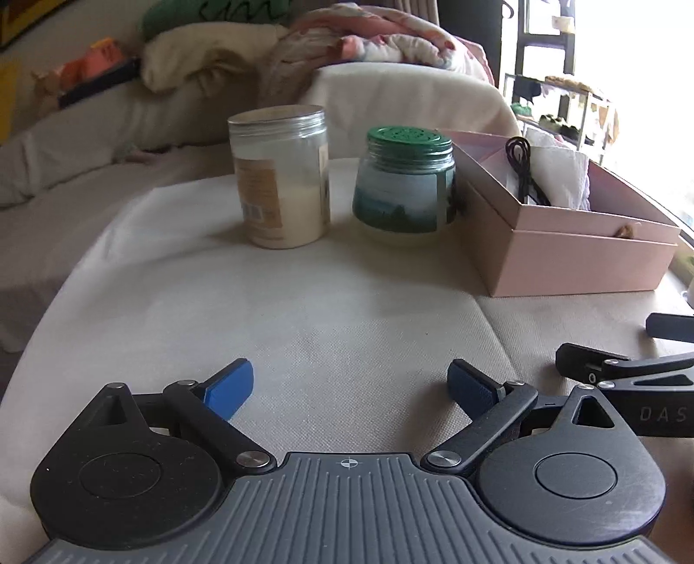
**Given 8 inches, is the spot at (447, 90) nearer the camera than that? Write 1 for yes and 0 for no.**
0

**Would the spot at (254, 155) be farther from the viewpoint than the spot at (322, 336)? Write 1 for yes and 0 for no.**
1

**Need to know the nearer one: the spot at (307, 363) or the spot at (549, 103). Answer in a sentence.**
The nearer to the camera, of the spot at (307, 363) and the spot at (549, 103), is the spot at (307, 363).

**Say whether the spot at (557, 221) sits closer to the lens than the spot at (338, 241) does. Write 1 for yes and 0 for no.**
1

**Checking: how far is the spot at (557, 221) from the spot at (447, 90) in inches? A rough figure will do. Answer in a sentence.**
distance from the spot at (557, 221) to the spot at (447, 90) is roughly 11 inches

